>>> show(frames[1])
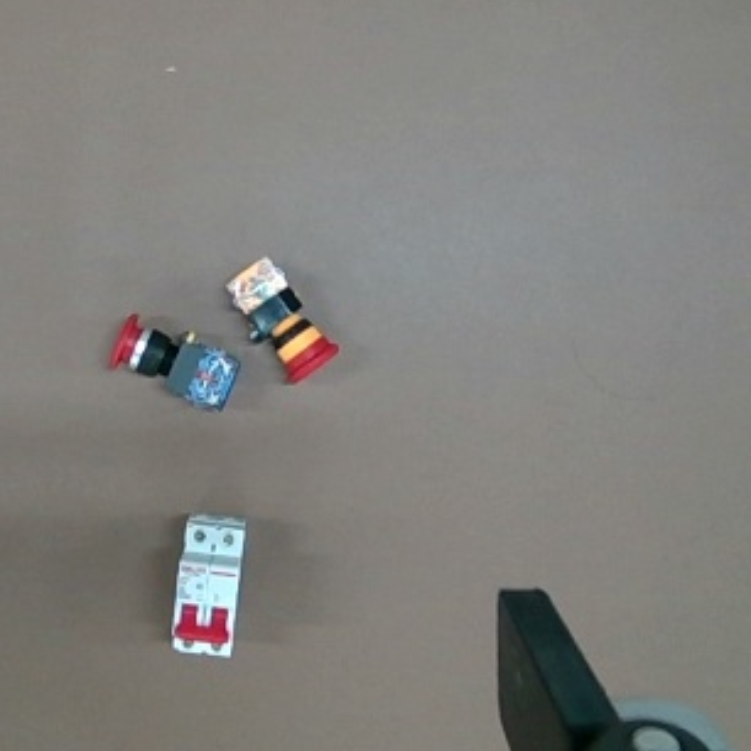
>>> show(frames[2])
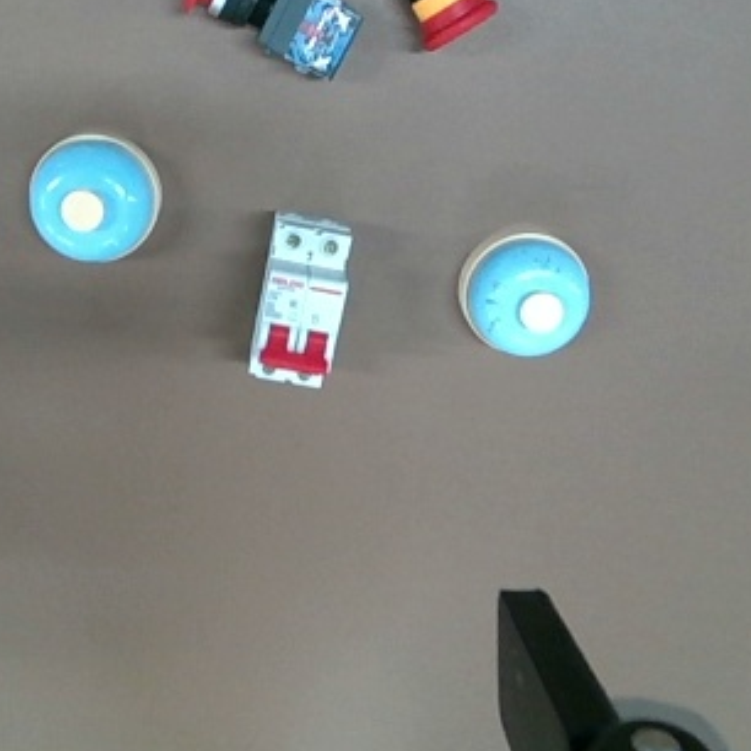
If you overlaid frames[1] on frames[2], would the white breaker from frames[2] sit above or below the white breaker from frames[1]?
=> Above
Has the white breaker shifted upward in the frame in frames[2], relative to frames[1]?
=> Yes
